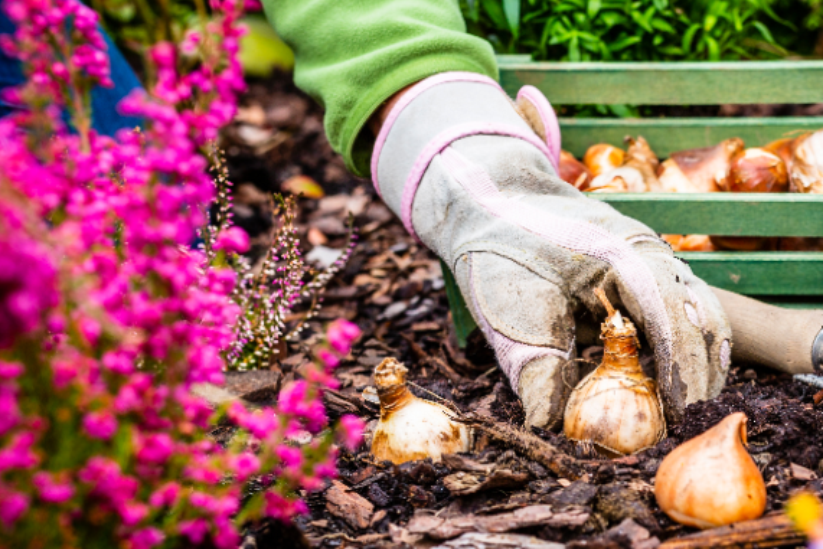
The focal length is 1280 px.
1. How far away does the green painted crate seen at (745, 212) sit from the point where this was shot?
The z-distance from the camera to the green painted crate seen at (745, 212) is 62.6 centimeters.
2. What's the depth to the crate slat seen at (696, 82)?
The distance from the camera to the crate slat seen at (696, 82) comes out to 75.1 centimeters.
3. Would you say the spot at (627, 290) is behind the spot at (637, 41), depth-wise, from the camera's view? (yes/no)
No.
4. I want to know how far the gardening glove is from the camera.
The distance from the camera to the gardening glove is 56.6 centimeters.
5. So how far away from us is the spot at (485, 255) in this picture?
The distance from the camera to the spot at (485, 255) comes out to 57.9 centimeters.
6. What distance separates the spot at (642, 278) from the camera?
The camera sees the spot at (642, 278) at a depth of 53.8 centimeters.
